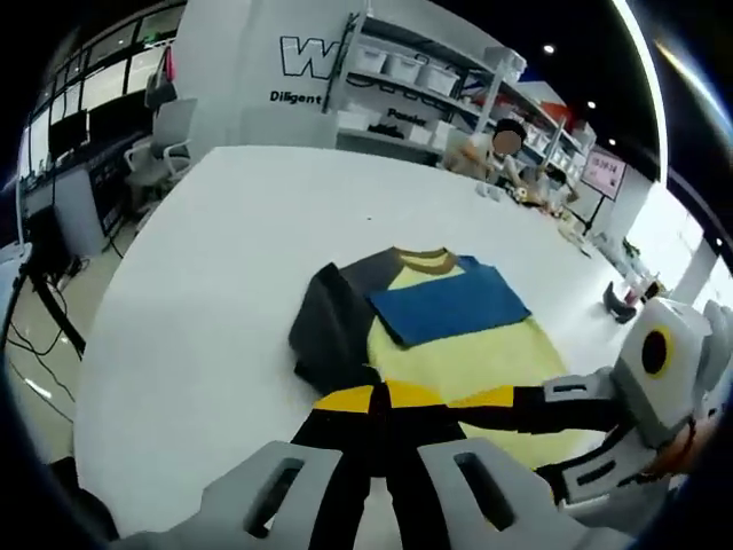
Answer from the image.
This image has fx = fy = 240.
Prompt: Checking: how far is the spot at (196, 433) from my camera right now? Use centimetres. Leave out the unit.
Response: 14.0

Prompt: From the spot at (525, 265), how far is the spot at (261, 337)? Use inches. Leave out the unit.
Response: 24.5

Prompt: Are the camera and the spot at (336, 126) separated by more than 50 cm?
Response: yes

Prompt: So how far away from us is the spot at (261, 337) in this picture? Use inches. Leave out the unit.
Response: 9.5

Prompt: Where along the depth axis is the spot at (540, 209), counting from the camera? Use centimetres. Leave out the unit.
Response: 132.2

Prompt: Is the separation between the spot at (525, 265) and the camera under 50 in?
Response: yes

